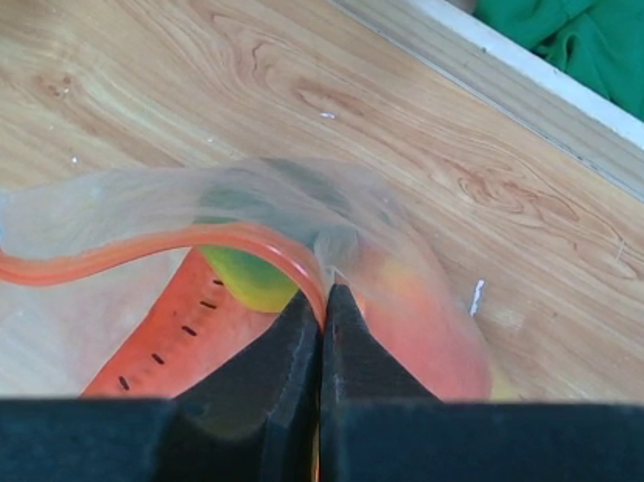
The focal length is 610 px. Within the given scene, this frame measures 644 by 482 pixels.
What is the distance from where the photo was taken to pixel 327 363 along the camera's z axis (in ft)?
0.318

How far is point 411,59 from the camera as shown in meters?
0.417

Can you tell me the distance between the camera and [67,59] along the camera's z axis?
16.48 inches

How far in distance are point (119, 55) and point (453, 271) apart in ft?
0.889

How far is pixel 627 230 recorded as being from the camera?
390mm

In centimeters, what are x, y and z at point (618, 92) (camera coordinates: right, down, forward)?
(18.6, -9.3, 36.6)

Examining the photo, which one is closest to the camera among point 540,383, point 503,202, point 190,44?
point 540,383

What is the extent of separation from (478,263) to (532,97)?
0.111 m

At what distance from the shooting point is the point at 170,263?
1.259 ft

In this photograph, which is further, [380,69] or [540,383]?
[380,69]

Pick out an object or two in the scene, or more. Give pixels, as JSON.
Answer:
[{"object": "watermelon slice", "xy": [178, 333]}, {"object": "red-orange zipper", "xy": [123, 258]}]

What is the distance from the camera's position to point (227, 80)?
415 mm

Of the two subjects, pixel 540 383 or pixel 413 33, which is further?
pixel 413 33

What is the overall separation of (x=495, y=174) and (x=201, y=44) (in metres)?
0.222

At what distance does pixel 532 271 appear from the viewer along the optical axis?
0.384 meters

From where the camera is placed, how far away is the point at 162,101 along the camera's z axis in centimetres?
41.2

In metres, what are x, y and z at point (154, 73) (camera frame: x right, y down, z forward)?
(-0.114, -0.115, 0.416)

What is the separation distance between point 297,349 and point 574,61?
12.94 inches
